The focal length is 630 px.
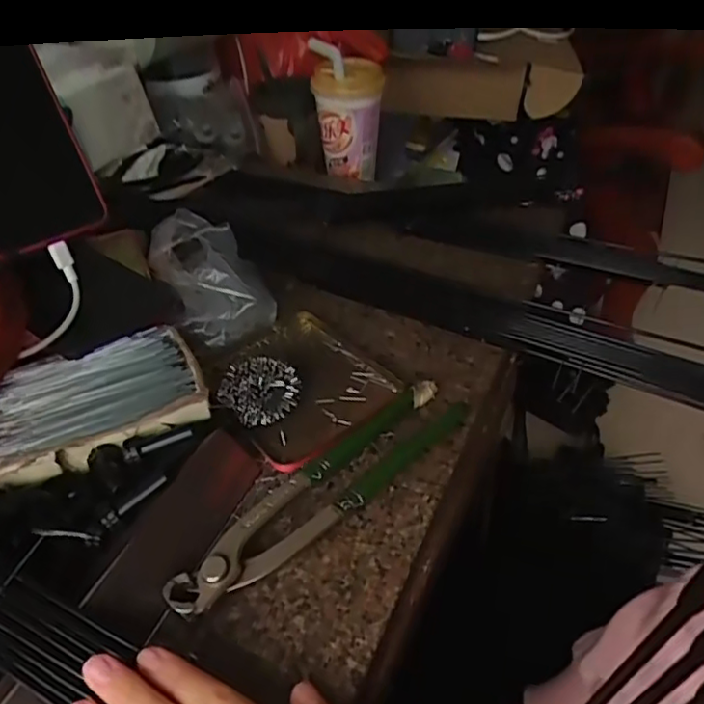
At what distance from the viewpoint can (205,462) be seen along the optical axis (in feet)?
1.173

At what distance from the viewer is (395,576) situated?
1.037 ft

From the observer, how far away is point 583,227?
1.236m

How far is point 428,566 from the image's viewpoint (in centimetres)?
34.4

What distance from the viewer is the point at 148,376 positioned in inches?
15.48

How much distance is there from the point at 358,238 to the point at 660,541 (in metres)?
0.832

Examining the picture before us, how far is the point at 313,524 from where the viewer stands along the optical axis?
1.099 ft

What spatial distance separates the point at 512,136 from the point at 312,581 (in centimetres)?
112.4

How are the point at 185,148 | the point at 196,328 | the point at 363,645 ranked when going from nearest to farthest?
the point at 363,645, the point at 196,328, the point at 185,148

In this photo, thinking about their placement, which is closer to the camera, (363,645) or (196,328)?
(363,645)

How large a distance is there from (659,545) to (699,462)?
2.002ft

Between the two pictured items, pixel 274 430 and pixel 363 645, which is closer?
pixel 363 645

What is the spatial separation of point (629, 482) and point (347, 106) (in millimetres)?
888

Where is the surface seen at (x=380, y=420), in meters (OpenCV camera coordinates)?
(0.018, 0.043, 0.394)

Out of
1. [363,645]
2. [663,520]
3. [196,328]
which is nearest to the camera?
[363,645]

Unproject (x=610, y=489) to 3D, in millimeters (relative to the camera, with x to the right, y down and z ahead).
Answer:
(481, 255, 1171)

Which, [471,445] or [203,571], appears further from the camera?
[471,445]

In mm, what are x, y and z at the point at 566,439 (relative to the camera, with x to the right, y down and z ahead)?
(479, 195, 1408)

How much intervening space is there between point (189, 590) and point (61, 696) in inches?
2.67

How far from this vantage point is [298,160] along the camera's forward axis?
785mm

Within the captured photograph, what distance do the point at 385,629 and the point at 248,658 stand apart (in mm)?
64

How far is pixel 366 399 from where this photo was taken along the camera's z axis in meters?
0.414

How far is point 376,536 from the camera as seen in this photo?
0.334 m
